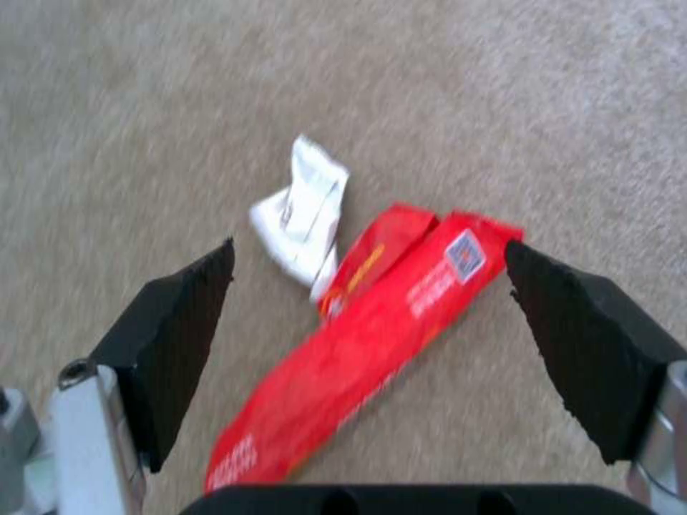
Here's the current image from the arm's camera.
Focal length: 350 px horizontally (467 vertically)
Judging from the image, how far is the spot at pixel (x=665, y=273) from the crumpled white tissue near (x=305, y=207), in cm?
27.1 cm

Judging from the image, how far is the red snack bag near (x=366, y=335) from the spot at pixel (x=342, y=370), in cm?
2.2 cm

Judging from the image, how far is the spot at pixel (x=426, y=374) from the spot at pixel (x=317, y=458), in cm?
8.8 cm

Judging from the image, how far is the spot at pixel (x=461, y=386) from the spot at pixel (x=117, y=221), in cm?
30.4 cm

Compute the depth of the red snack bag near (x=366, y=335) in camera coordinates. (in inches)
8.7 in

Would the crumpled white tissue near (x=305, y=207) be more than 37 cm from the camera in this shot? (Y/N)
N

